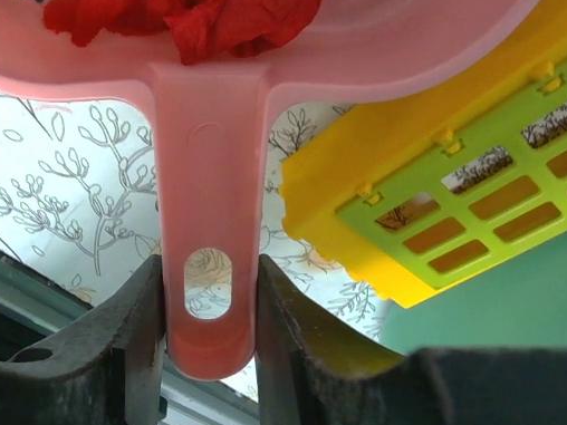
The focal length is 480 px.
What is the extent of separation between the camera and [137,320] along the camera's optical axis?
0.295 feet

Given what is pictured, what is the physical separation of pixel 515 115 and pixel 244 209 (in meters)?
0.070

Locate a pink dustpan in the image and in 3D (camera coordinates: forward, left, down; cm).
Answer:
(208, 157), at (10.9, 1.7, -1.3)

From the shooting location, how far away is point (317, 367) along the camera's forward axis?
0.065m

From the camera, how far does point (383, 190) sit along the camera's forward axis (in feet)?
0.459

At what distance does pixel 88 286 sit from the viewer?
0.215 m

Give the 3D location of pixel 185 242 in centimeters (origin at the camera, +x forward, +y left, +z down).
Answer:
(11.7, 2.4, 0.7)

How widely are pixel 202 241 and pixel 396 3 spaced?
7.7 cm

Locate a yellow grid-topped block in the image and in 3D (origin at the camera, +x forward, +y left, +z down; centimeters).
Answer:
(493, 167), at (14.0, -5.6, -1.2)

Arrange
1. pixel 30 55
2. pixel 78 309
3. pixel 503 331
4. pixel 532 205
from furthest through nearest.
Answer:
1. pixel 78 309
2. pixel 503 331
3. pixel 532 205
4. pixel 30 55

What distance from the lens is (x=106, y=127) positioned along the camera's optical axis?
0.510 ft

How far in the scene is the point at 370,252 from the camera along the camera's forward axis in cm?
15.9

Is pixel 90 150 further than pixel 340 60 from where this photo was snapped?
Yes

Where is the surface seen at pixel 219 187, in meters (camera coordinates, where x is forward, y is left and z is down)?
(0.113, 0.015, -0.006)

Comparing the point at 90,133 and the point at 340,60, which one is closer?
the point at 340,60

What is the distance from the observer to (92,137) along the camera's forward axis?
0.518 feet

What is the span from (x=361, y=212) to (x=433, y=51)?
0.166 ft

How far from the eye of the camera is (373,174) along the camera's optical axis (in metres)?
0.138
